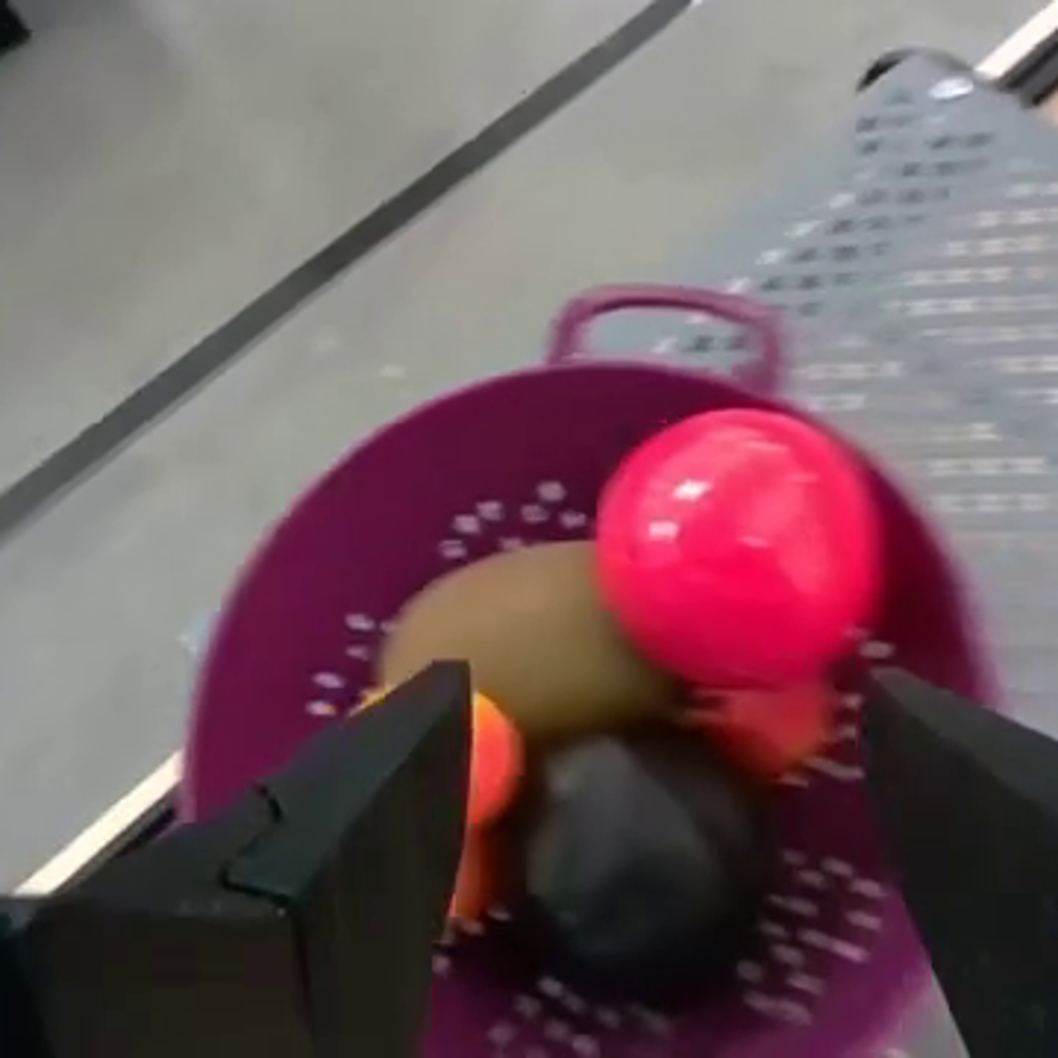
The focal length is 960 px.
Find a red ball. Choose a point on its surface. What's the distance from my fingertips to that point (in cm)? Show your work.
Where the fingertips would meet: at (669, 704), depth ≈ 11.0 cm
Red ball: at (739, 515), depth ≈ 17.0 cm
Ahead = object depth - fingertip depth = 17.0 - 11.0 = 6.0 cm
Right of the fingertips ≈ 1.8 cm
Down from the fingertips ≈ -2.3 cm
Distance = √(ahead² + right² + down²) = √(6.0² + 1.8² + (-2.3)²) = 6.7 cm
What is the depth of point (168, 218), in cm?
187.8
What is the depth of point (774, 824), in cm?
18.6
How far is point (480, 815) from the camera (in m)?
0.174
